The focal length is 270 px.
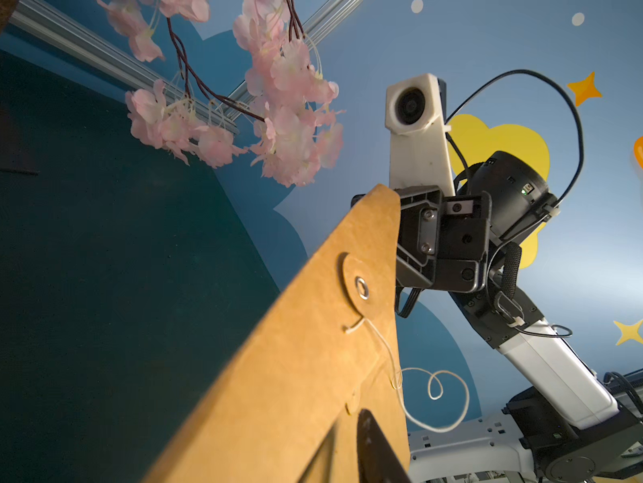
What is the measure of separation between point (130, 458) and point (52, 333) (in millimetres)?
136

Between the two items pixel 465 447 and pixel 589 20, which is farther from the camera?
pixel 589 20

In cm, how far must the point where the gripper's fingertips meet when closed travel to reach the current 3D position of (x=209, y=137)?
23.7

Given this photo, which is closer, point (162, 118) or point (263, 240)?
point (162, 118)

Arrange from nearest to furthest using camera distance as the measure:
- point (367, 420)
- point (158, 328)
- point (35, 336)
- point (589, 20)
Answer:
point (367, 420)
point (35, 336)
point (158, 328)
point (589, 20)

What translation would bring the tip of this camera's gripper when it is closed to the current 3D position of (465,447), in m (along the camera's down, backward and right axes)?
(0.223, -0.288, 0.213)

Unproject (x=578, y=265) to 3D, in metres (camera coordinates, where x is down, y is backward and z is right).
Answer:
(0.049, -0.604, 0.559)

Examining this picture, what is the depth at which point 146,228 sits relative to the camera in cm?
40.5

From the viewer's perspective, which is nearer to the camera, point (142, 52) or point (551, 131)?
point (142, 52)

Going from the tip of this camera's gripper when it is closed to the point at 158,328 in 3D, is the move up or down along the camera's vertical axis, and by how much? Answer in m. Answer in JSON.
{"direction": "down", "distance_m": 0.050}

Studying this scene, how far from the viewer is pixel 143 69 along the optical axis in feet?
1.55

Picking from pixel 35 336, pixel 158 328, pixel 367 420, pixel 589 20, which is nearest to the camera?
pixel 367 420

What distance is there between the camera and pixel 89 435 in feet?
0.74

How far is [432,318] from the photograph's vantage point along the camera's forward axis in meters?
0.68

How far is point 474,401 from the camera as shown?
2.219 feet

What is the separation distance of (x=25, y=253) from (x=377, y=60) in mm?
700

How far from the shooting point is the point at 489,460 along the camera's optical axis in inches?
14.31

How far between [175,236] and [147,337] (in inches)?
7.05

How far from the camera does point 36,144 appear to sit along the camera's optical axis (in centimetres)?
32.4

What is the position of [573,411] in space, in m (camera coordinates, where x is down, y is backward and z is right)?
(0.190, -0.317, 0.300)

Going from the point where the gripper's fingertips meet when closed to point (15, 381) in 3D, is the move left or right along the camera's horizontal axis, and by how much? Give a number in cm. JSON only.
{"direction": "left", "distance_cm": 24.9}

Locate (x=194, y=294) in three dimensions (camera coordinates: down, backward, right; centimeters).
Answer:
(8.1, -42.7, -20.7)

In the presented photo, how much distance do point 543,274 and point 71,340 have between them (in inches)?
32.74

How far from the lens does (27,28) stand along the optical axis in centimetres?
32.8

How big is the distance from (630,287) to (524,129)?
38.5cm

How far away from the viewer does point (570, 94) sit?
0.58 m

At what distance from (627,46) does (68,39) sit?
0.94 m
